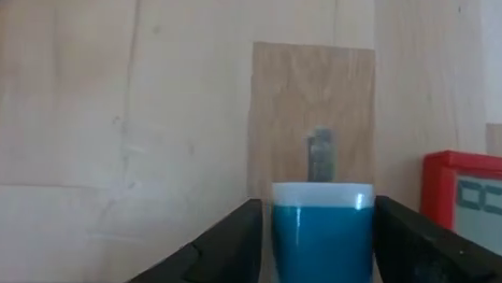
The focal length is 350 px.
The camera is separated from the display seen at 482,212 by 107 millimetres.
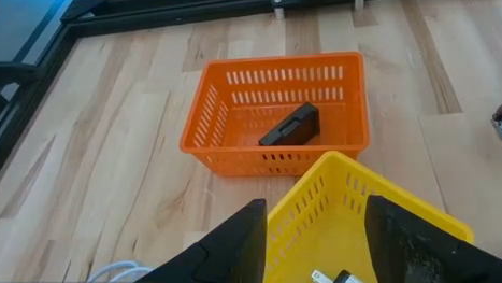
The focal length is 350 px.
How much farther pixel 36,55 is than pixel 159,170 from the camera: 148 millimetres.
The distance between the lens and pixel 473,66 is 351 millimetres.
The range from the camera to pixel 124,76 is 472 millimetres.
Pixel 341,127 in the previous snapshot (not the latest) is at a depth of 125 millimetres.
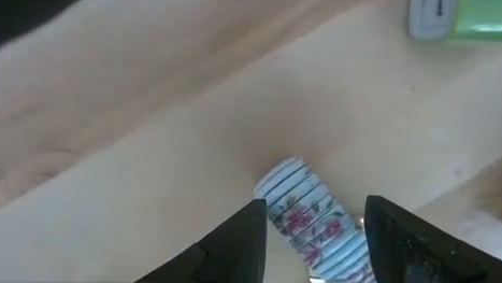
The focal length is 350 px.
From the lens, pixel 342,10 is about 122 millimetres away.
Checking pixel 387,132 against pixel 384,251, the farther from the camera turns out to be pixel 387,132.
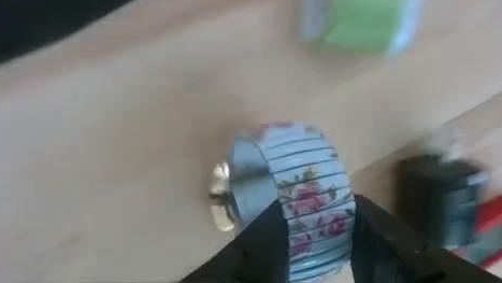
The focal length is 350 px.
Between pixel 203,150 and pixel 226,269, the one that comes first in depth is pixel 226,269.
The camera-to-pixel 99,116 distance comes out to 130 millimetres.
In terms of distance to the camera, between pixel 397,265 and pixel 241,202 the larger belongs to pixel 241,202.
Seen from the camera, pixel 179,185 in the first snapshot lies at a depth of 123 millimetres.
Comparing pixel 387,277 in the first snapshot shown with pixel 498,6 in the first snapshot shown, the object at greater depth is pixel 498,6 in the first snapshot shown.
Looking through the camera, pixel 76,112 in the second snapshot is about 446 millimetres away.
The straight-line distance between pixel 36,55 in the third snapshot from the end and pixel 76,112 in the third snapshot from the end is 130 millimetres.
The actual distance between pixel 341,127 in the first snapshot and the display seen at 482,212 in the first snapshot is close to 55 millimetres.
